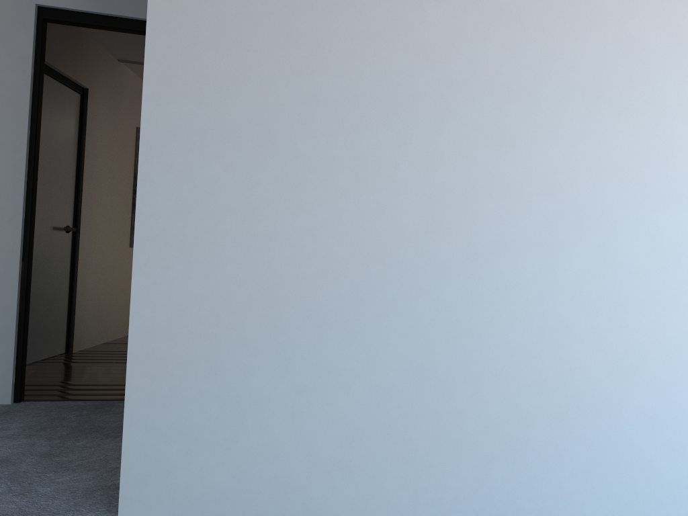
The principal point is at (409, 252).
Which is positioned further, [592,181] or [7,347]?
[7,347]

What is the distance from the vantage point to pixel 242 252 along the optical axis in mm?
1863

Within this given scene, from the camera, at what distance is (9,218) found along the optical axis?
3.06m

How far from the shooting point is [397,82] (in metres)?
1.91

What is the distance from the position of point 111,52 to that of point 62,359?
8.45ft

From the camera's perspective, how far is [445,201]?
192cm

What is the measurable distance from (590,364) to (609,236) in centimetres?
43

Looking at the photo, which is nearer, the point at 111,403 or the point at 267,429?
the point at 267,429

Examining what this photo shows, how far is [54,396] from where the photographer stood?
10.7 feet

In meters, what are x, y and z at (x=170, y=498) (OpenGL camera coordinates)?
(-0.74, -0.76, -1.83)

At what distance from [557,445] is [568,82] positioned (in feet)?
3.94

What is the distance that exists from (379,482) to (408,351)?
43cm

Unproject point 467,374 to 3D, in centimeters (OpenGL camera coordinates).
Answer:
(19, -40, -192)

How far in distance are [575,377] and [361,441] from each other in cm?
73

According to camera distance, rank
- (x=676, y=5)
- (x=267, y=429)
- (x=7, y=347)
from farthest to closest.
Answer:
(x=7, y=347), (x=676, y=5), (x=267, y=429)

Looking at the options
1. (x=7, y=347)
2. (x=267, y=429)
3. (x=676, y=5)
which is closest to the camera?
(x=267, y=429)

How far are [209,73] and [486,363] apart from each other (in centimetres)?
128

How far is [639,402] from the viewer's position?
197 centimetres

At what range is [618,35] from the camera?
6.51 ft

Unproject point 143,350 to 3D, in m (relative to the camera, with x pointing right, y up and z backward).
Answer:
(-0.82, -0.30, -1.83)

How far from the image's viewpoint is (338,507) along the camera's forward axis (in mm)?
1875

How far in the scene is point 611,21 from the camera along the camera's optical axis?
1.98 m
